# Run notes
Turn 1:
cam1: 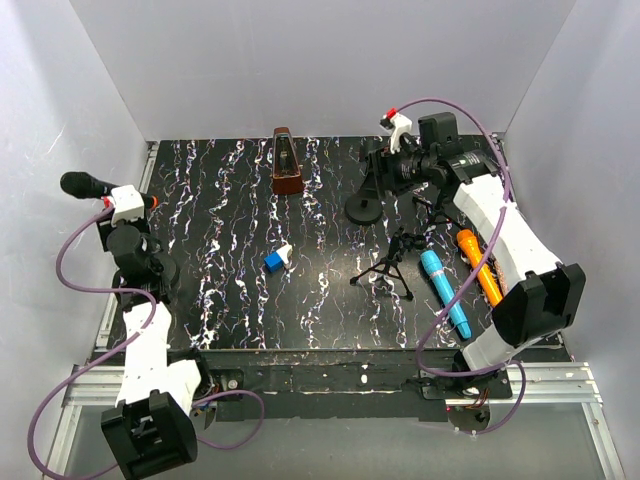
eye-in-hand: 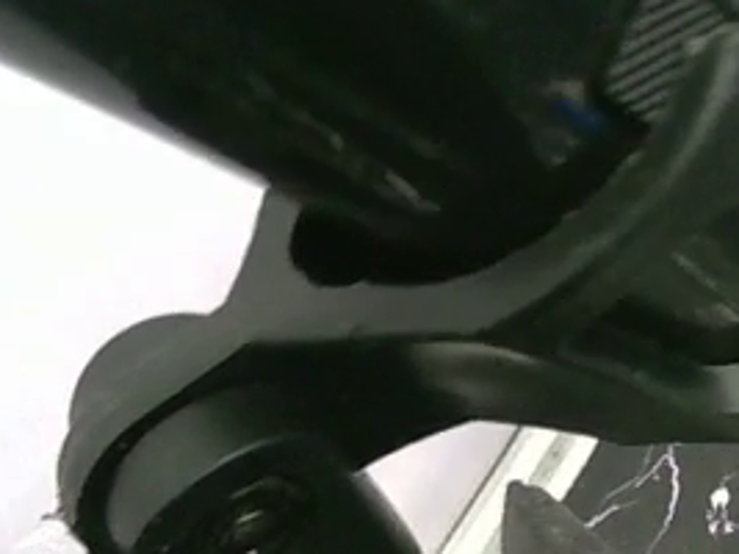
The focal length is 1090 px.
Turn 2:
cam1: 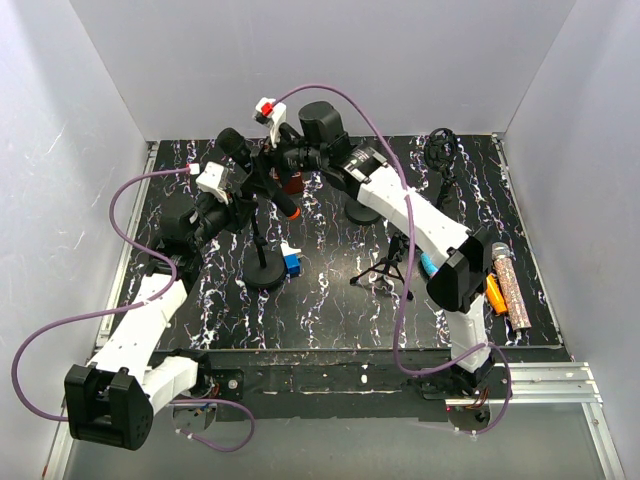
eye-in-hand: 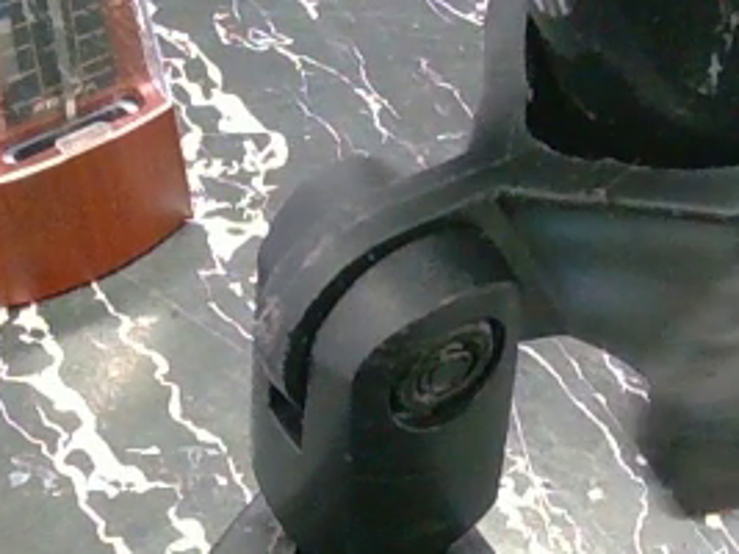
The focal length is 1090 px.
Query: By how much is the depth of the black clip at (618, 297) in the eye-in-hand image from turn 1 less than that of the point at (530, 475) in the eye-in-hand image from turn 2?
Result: 13.4 inches.
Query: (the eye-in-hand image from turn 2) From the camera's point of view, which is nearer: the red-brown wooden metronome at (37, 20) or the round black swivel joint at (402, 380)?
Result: The round black swivel joint.
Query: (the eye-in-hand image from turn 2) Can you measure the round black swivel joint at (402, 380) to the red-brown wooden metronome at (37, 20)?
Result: About 11.9 inches.
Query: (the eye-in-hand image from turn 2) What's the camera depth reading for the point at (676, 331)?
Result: About 3.5 inches.
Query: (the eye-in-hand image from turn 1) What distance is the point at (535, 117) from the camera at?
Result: About 3.1 inches.
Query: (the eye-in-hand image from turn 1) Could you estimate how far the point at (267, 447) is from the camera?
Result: About 3.5 inches.
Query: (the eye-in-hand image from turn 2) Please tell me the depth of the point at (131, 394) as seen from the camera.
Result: About 16.3 inches.
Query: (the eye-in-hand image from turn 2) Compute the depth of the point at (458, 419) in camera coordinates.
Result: About 3.9 inches.
